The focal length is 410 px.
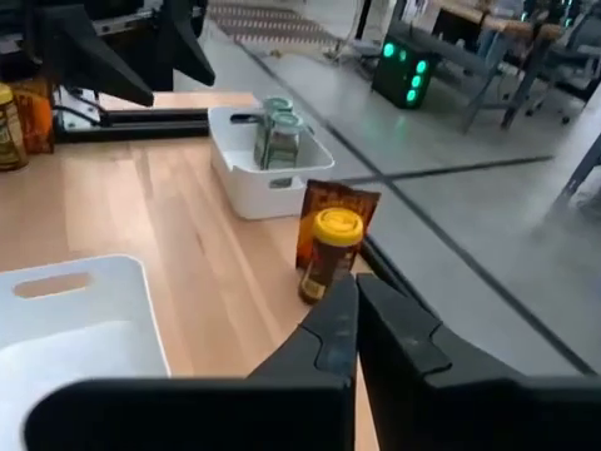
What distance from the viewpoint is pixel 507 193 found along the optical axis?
8.514 ft

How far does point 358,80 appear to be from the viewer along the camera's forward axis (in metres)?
3.88

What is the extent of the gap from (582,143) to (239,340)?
4.18 meters

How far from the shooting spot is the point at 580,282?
1.98 m

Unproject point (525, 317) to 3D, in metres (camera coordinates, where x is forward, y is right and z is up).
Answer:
(1.722, 0.972, -0.397)

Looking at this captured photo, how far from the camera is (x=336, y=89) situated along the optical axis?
3.58 metres

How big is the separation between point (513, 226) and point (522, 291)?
0.56 m

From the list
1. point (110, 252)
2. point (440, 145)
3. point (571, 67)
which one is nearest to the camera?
point (110, 252)

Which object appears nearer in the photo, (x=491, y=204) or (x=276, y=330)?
(x=276, y=330)

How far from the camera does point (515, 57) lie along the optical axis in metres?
3.37

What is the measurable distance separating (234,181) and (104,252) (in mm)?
176

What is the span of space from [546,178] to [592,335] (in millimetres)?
1506

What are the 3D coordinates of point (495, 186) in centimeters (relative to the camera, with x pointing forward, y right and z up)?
(264.4, 129.0, 26.2)

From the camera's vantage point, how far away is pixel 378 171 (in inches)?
99.55

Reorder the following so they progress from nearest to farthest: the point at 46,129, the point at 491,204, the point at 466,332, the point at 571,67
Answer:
the point at 46,129
the point at 466,332
the point at 491,204
the point at 571,67

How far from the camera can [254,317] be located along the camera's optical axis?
433 millimetres

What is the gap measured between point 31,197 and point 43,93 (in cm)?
14.8

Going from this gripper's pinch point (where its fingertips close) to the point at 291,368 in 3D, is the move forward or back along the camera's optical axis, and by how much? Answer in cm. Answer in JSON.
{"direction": "back", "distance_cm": 5.0}

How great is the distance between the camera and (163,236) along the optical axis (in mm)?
505

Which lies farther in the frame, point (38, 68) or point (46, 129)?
point (46, 129)

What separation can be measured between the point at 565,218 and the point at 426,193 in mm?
908

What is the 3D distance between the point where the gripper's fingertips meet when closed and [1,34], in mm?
288

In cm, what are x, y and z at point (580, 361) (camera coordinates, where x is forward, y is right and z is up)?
(157.9, 111.7, -54.2)

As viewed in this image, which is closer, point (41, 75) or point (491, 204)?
point (41, 75)

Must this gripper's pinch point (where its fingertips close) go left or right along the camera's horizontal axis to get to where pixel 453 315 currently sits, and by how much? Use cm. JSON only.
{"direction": "right", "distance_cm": 62.3}

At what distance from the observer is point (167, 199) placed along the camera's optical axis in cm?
56.4

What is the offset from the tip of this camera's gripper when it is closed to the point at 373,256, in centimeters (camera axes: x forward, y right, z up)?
(41.1, 8.1, -2.1)
